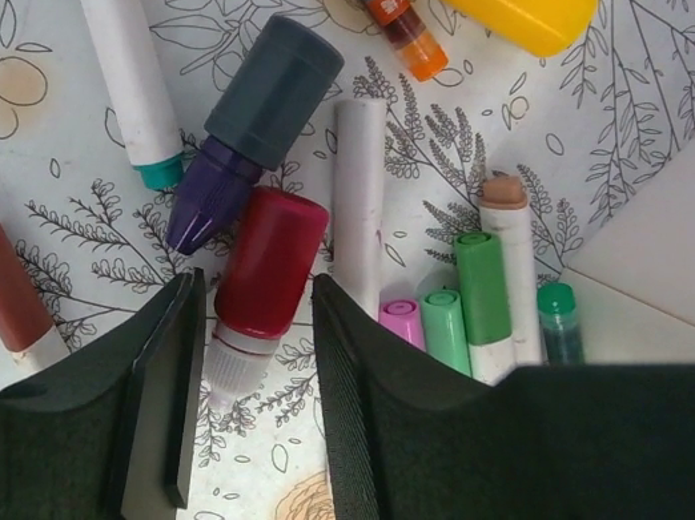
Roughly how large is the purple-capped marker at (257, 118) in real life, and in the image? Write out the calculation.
Actual size ≈ 5.8 cm
Edges: (175, 247), (312, 32)
Size in pixels = √((312 − 175)² + (247 − 32)²) = 255 px
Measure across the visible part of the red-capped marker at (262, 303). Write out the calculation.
Actual size ≈ 1.9 cm
Edges: (218, 289), (294, 314)
Size in pixels = √((294 − 218)² + (314 − 289)²) = 80 px
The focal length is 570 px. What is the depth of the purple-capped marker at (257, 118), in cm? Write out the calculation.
Depth = focal length × actual size ÷ size in pixels = 570 × 5.8 ÷ 255 = 13.0 cm
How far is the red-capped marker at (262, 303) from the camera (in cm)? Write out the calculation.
Depth = focal length × actual size ÷ size in pixels = 570 × 1.9 ÷ 80 = 13.5 cm
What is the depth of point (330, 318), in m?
0.108
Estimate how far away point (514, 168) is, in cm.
16.3
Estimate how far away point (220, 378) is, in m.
0.142
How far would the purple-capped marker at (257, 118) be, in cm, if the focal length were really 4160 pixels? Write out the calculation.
Depth = focal length × actual size ÷ size in pixels = 4160 × 5.8 ÷ 255 = 94.6 cm
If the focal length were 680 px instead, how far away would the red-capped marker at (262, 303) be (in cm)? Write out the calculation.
Depth = focal length × actual size ÷ size in pixels = 680 × 1.9 ÷ 80 = 16.1 cm
